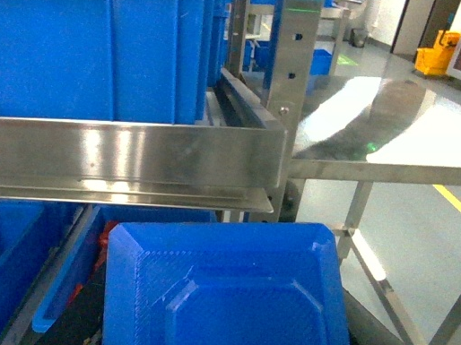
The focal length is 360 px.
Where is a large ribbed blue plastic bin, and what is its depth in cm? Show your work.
Position in the image: (214, 305)
Edges: (105, 305), (343, 305)
Span in the image = 343 − 105 = 238 px
Physical span ≈ 4.3 cm
Depth = focal length × physical span / span in the image = 360 × 4.3 / 238 = 6.5 cm
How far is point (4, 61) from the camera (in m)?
0.37
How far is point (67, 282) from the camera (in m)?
0.78
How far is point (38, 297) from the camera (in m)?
0.91
